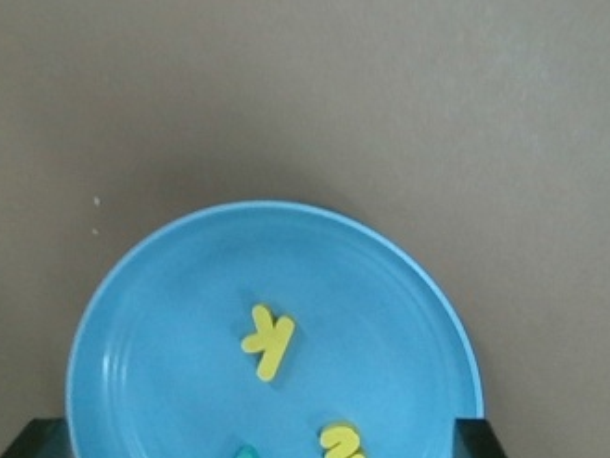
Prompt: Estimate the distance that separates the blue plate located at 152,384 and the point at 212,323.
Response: Close to 4.4 centimeters.

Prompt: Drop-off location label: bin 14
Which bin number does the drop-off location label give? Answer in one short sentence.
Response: The label gives bin 14.

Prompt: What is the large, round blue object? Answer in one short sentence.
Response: It is a plate.

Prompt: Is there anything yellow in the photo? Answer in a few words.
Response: Yes, there is.

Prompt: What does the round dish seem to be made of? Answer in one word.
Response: Plastic

